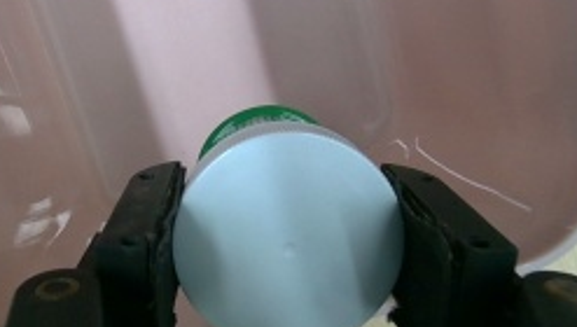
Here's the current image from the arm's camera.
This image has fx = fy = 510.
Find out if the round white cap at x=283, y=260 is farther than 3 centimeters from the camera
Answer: Yep.
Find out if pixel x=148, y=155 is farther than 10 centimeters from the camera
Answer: Yep.
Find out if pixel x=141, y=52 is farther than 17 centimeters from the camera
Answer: Yep.
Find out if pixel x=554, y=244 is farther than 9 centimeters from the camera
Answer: Yep.
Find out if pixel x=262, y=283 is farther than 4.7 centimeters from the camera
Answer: Yep.
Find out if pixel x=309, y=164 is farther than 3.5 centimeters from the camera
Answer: Yep.
